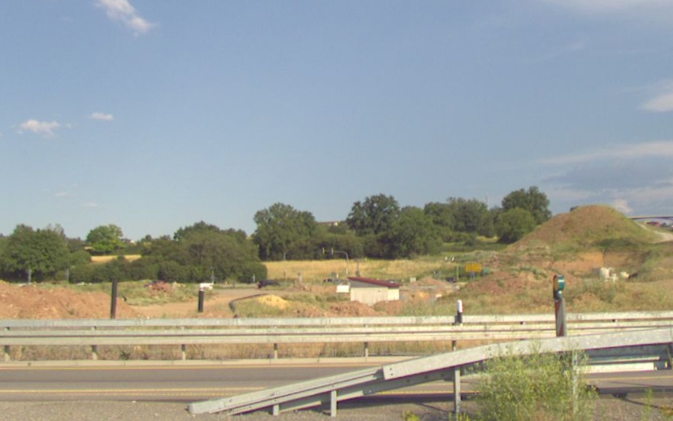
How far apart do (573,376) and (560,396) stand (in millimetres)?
320

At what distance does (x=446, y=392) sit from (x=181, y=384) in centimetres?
452

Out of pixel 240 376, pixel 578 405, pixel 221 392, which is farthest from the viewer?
pixel 240 376

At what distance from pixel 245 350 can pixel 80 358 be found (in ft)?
13.6

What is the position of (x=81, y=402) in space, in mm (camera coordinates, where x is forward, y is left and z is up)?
(10219, 3271, -2394)

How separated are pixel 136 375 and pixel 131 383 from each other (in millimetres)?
1322

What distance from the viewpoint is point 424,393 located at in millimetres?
10544

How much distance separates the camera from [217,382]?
44.2 feet

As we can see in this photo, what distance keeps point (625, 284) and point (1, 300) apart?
40.2 m

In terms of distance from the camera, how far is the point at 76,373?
50.1 feet

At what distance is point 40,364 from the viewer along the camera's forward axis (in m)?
16.5

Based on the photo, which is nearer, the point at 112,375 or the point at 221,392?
the point at 221,392

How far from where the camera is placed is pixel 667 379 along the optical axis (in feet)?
38.5

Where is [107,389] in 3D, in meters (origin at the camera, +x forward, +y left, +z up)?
(11.86, 3.41, -2.60)

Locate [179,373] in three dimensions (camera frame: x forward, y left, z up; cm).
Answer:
(1515, 299, -300)

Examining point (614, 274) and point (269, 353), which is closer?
point (269, 353)

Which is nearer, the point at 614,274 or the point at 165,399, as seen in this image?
the point at 165,399

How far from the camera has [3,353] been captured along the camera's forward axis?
20.2 metres

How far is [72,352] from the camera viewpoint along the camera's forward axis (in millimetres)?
20769

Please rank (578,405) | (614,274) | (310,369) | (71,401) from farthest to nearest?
(614,274) > (310,369) > (71,401) > (578,405)

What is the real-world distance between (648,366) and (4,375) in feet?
37.3

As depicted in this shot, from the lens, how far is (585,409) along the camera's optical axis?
8.03 m

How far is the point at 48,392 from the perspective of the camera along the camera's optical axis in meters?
11.7
